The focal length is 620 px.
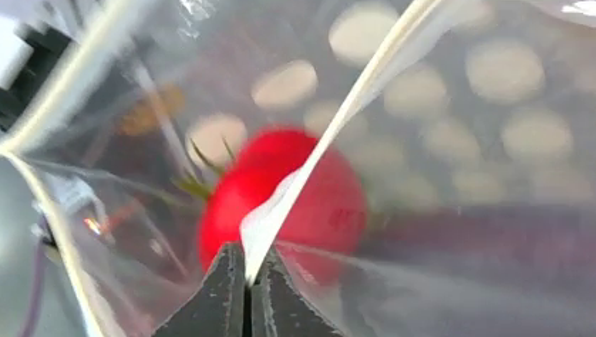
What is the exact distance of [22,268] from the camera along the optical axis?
0.512 metres

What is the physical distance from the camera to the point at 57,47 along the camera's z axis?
1.296 ft

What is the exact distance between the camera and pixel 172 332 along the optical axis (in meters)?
0.089

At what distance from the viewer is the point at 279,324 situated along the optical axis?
93 millimetres

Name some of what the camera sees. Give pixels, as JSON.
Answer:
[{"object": "red fruit", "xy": [322, 209]}]

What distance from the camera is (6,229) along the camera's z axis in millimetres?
542

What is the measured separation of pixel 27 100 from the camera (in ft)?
1.260

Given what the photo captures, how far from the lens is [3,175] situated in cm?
58.2

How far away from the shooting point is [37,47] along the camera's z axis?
39.2 centimetres
